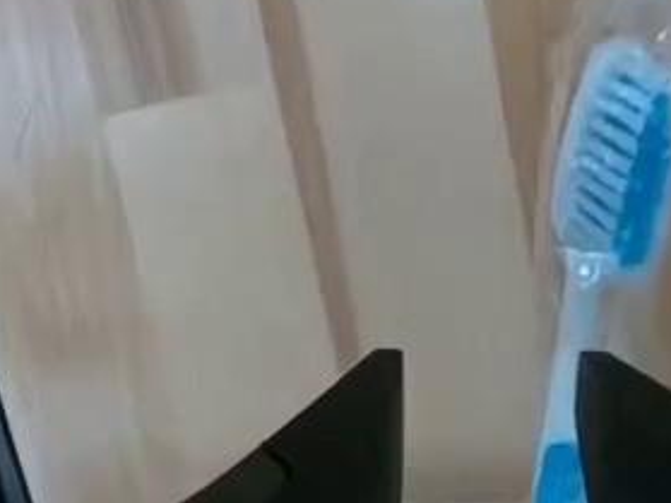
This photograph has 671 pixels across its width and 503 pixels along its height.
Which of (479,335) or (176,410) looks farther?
(176,410)

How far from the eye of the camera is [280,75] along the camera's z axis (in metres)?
0.155

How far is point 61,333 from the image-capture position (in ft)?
0.647

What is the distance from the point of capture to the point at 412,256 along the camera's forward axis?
152mm

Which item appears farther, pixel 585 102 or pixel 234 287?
pixel 234 287

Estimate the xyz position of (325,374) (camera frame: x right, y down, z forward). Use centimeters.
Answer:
(-0.2, 2.6, 16.7)

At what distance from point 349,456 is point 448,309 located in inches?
3.20

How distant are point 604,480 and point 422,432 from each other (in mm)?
75

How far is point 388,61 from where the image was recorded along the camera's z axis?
0.145m

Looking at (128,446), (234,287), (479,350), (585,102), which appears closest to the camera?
(585,102)

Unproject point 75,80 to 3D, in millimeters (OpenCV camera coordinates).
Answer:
(-56, -37, 177)

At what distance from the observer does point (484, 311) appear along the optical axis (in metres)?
0.148

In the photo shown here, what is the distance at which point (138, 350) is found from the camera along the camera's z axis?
0.617 ft

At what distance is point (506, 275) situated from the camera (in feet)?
0.475

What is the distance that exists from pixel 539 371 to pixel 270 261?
2.36 inches

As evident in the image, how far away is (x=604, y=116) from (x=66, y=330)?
0.136m

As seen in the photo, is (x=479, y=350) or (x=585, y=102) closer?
(x=585, y=102)

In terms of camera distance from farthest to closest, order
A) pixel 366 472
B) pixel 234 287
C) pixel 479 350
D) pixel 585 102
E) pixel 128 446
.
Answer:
pixel 128 446 > pixel 234 287 > pixel 479 350 > pixel 585 102 > pixel 366 472

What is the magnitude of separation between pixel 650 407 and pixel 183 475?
0.136 m

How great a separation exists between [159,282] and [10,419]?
0.066m

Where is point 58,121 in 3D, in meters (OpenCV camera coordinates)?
(-0.061, -0.029, 0.182)

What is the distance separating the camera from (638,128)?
0.126 m

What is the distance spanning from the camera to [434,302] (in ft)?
0.499
